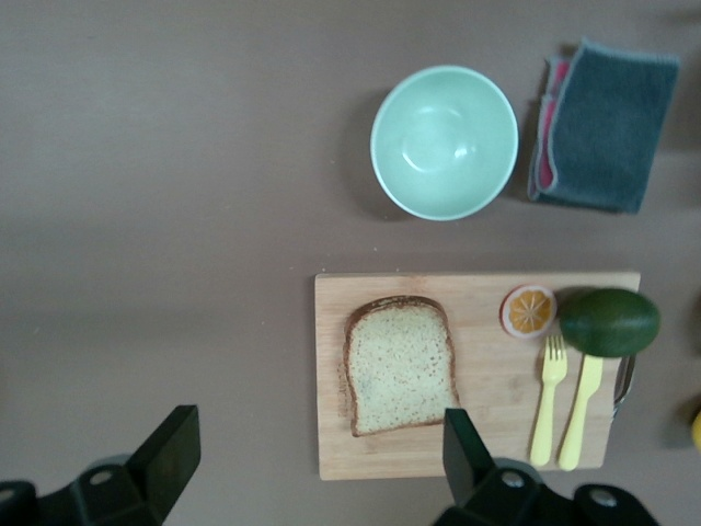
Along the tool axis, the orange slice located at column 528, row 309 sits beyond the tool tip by 25.8 centimeters.
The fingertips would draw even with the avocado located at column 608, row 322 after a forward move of 20.7 centimeters.
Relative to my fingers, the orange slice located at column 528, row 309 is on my right.
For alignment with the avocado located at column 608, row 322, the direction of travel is right.
